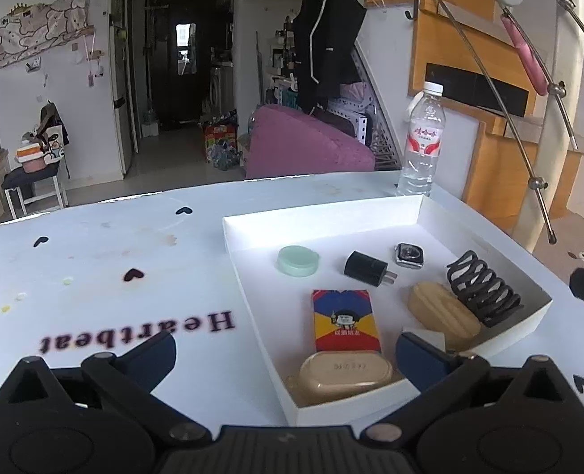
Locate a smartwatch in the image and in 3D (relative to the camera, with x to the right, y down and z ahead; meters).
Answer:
(410, 254), at (0.149, 0.021, 0.402)

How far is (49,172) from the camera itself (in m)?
1.634

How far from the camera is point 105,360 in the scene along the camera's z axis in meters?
0.083

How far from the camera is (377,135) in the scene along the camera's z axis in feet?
2.885

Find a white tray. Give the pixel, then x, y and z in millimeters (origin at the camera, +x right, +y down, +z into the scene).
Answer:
(331, 222), at (52, -19, 441)

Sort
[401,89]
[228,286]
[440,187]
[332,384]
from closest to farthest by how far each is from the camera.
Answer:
[332,384]
[228,286]
[440,187]
[401,89]

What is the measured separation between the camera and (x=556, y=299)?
0.347 metres

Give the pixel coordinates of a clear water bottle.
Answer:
(422, 142)

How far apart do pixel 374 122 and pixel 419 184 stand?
1.436ft

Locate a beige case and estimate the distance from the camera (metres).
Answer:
(345,375), 0.220 metres

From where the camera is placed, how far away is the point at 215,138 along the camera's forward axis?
8.825 ft

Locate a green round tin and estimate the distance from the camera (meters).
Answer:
(297,261), 0.374 meters

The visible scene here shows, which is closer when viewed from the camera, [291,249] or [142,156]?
[291,249]

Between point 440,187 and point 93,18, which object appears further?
point 93,18

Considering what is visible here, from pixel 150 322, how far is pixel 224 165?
8.369 ft

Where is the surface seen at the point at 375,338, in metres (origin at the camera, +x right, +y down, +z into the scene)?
(0.072, 0.087, 0.273)

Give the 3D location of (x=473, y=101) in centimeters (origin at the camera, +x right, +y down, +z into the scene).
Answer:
(34.8, -26.4, 53.6)

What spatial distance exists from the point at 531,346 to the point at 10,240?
29.89 inches

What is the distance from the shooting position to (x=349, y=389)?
0.212m

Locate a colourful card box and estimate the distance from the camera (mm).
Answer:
[345, 320], 290 mm

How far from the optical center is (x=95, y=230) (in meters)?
0.449

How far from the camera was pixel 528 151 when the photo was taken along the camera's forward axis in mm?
574

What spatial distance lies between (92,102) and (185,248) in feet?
8.008
